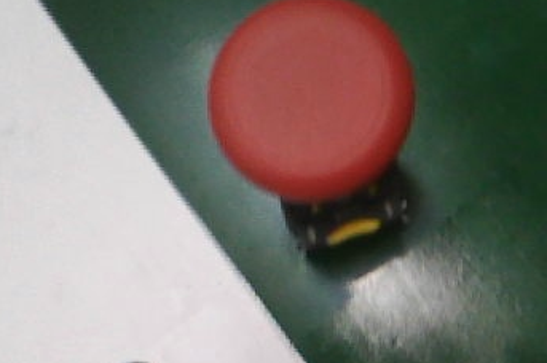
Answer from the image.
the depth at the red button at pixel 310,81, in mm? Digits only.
146
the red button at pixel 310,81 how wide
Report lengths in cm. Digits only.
3.9
